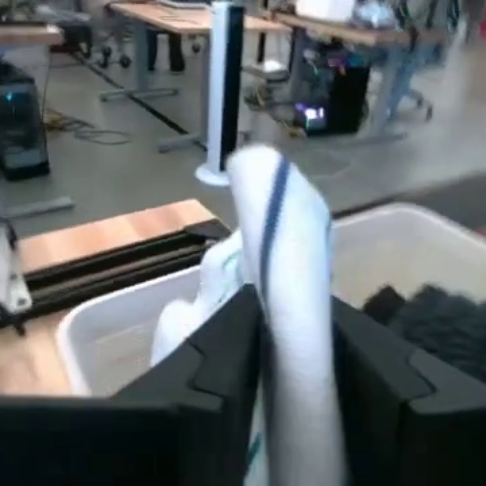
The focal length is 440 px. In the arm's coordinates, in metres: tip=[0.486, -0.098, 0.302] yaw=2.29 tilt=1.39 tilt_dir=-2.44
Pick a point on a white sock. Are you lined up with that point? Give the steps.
White sock: pixel (282, 243)
Going straight down, the gripper lands at: (285, 318)
Offset right in the image ≈ -0.004 m
Offset up in the image ≈ -0.005 m (as if seen from straight overhead; perspective puts the point's pixel above the landing spot)
Image right, in the arm's axes = (cos(yaw), sin(yaw)) = (cos(2.29), sin(2.29)) = (-0.659, 0.752)
Image up, in the arm's axes = (-sin(yaw), cos(yaw)) = (-0.752, -0.659)
Move = offset right × image right + offset up × image up = -0.004 × (-0.659, 0.752) + (-0.005) × (-0.752, -0.659) = (0.006, 0.000) m
Target = tip + move = (0.486, -0.098) + (0.006, 0.000) = (0.492, -0.098) m
Distance to move = √(0.006² + 0.000²) = 0.006 m
Lined up (within 0.02 m)? 0.006 < 0.02, so yes
